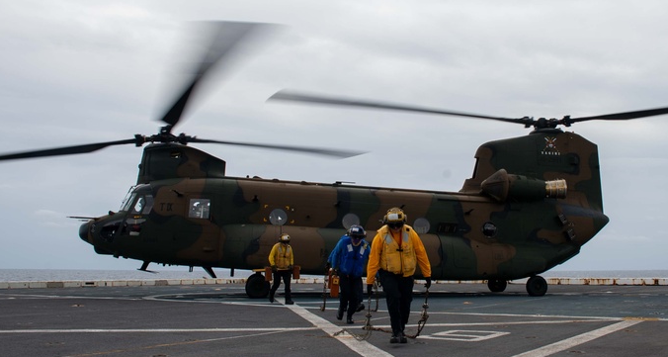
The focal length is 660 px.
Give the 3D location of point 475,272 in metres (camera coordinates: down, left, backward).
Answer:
(3.07, -4.63, -21.03)

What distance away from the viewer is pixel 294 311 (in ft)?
47.9

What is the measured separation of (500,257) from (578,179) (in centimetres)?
411

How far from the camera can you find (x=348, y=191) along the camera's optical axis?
20.9 m

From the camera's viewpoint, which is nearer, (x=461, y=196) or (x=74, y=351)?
(x=74, y=351)

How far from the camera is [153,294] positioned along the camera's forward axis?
21443 mm

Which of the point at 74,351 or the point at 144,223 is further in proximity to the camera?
the point at 144,223

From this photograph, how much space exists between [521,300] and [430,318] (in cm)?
705

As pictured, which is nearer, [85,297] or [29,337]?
[29,337]

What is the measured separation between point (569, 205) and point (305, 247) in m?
9.32

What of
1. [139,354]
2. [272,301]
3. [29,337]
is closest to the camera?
[139,354]

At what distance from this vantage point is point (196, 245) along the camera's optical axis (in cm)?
1963

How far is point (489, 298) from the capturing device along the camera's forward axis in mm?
19963

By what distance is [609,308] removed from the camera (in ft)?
49.3

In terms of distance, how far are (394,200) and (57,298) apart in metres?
10.2

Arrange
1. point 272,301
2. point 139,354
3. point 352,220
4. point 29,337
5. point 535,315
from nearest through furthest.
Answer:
point 139,354 < point 29,337 < point 535,315 < point 272,301 < point 352,220

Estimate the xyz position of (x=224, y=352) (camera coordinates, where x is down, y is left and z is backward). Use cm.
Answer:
(216, 135, -819)

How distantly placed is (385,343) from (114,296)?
1342cm

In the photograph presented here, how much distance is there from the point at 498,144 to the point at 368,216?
5.18 metres

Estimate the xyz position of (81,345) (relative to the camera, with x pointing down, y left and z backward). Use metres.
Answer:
(2.21, 3.32, -8.89)

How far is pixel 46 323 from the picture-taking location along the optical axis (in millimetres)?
11762

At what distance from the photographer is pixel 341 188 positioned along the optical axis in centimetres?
2101

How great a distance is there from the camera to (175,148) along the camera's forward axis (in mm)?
20159
